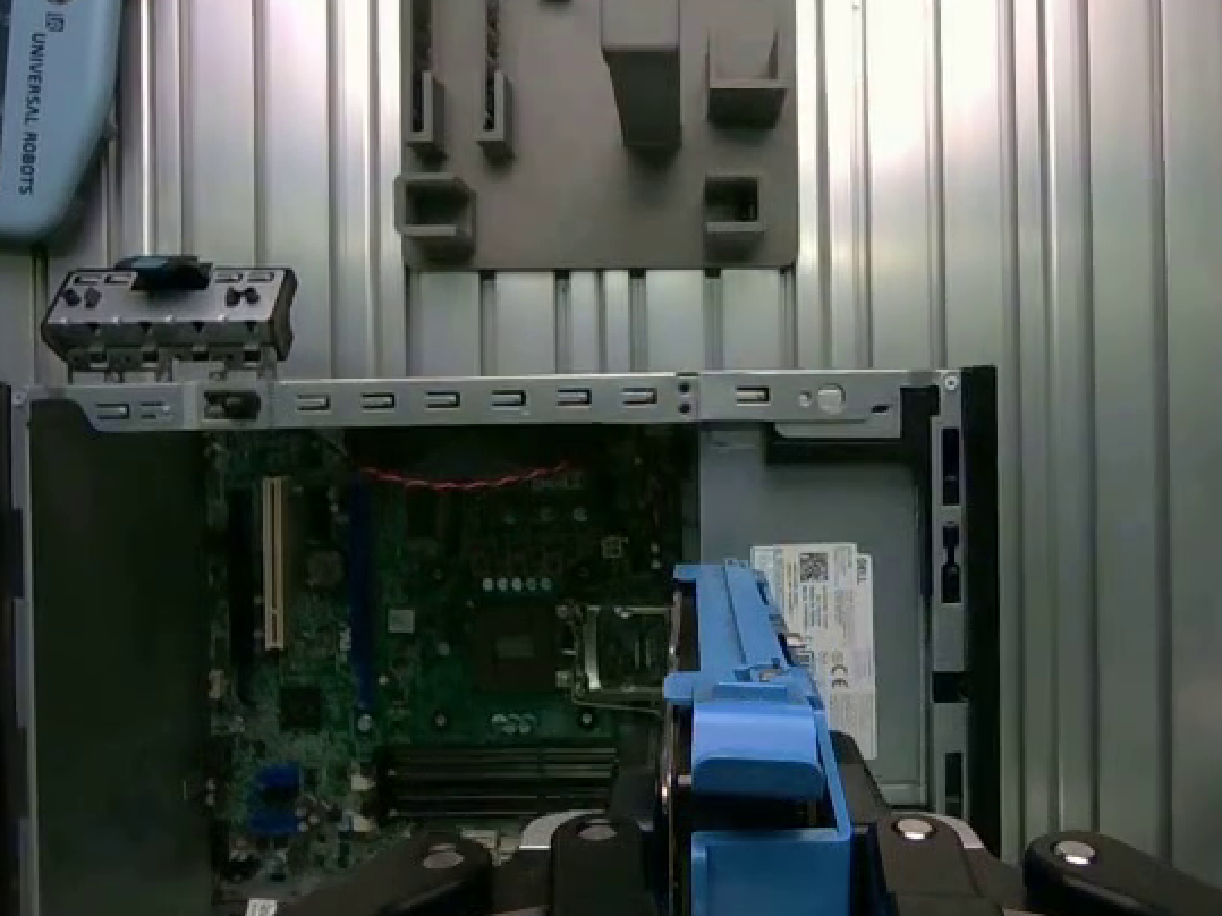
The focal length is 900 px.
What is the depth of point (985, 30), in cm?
47.9
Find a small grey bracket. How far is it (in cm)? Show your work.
Pixel: (168, 314)
Opposite edges: (44, 318), (291, 318)
Size in pixels = 291 - 44 = 247 px
True size ≈ 9.2 cm
Depth = focal length × true size / size in pixels = 900 × 9.2 / 247 = 33.5 cm
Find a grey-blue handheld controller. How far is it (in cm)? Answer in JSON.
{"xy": [46, 55], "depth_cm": 43.9}
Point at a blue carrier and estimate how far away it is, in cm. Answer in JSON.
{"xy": [760, 787], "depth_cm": 11.5}
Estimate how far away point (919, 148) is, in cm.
47.9
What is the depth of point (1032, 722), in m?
0.479
